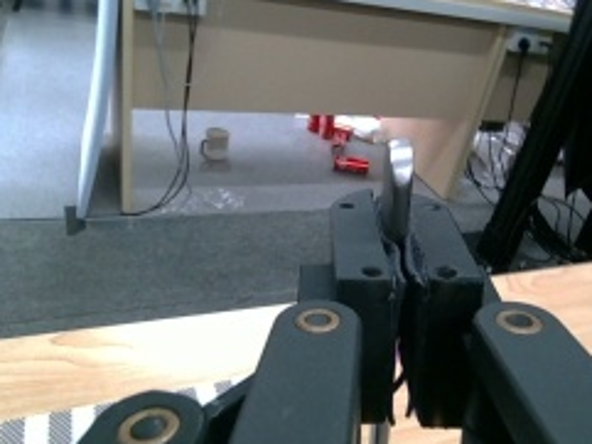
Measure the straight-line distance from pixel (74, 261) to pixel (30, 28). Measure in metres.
2.065 metres

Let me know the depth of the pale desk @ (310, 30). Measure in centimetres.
147.8 centimetres

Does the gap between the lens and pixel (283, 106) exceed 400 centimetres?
No

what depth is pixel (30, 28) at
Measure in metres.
2.918 metres

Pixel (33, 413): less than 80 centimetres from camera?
Yes

